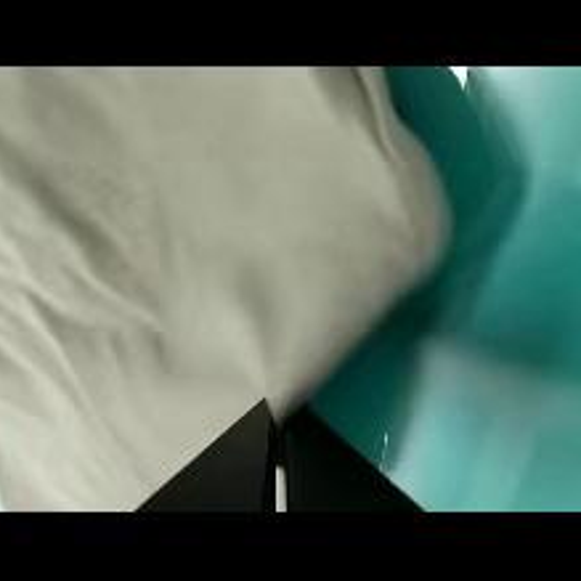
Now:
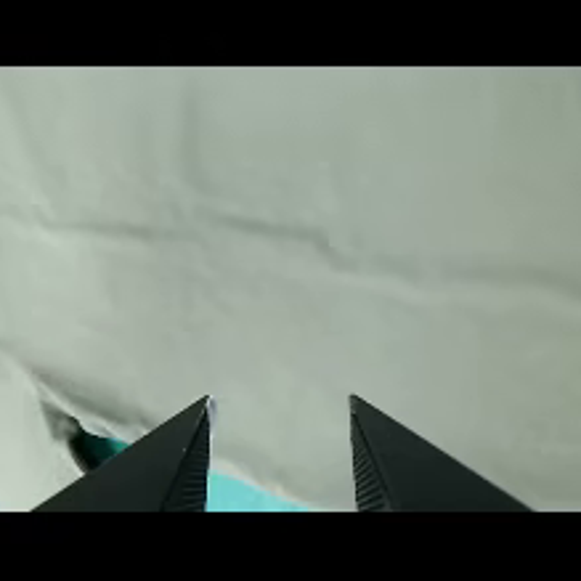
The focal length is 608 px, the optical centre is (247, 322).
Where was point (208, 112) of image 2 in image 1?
out of view
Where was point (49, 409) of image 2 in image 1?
out of view
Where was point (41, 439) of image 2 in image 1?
out of view
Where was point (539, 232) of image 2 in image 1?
out of view
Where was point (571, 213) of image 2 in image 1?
out of view
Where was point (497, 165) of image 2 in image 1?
out of view
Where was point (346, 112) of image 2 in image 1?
out of view
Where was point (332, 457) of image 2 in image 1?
out of view
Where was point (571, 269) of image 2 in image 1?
out of view
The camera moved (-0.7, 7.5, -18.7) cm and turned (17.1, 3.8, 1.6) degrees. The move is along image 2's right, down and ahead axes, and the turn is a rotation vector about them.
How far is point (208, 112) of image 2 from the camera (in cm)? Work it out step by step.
Same point in image 1: out of view, so can't triangulate
Estimated depth ≈ 35.5 cm
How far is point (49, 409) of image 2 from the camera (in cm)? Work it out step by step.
Same point in image 1: out of view, so can't triangulate
Estimated depth ≈ 48.8 cm
